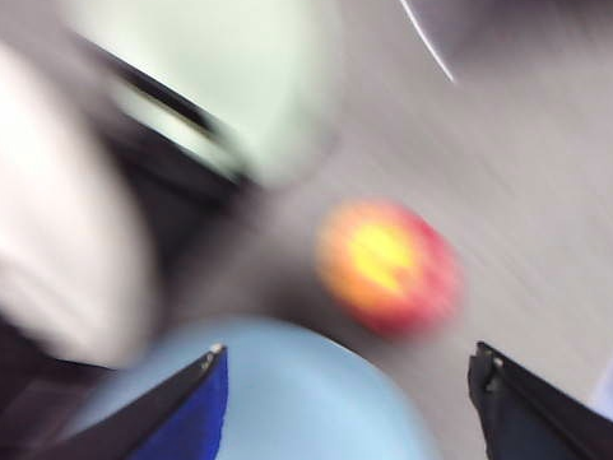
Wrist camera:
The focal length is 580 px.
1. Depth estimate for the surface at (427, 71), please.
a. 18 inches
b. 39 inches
a
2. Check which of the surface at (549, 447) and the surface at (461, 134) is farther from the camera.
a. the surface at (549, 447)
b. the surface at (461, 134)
b
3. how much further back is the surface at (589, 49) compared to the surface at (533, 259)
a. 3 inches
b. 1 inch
a
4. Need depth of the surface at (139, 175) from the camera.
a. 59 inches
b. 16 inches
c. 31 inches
b
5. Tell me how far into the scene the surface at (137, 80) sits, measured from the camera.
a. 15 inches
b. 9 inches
a
